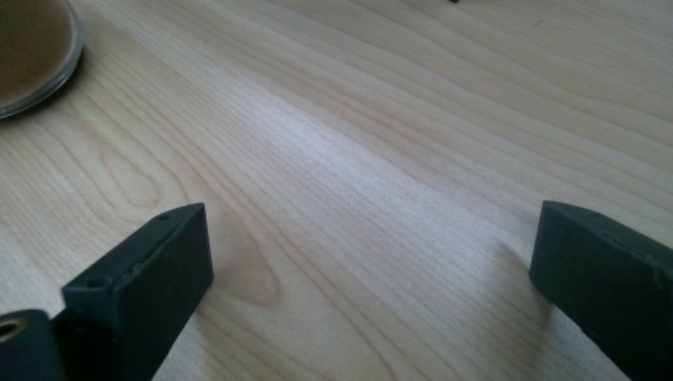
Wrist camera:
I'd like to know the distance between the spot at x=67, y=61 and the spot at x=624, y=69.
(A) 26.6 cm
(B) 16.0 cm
(A) 26.6 cm
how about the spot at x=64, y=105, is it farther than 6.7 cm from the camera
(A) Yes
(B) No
(A) Yes
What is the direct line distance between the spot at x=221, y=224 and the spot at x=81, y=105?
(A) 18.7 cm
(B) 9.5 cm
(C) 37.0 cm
(B) 9.5 cm
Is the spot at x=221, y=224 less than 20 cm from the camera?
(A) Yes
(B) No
(A) Yes
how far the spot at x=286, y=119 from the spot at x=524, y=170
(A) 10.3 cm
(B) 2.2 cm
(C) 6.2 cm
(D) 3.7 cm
(A) 10.3 cm
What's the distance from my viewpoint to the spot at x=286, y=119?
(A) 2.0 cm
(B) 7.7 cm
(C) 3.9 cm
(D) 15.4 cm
(D) 15.4 cm
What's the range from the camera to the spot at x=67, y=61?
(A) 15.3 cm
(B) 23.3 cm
(A) 15.3 cm
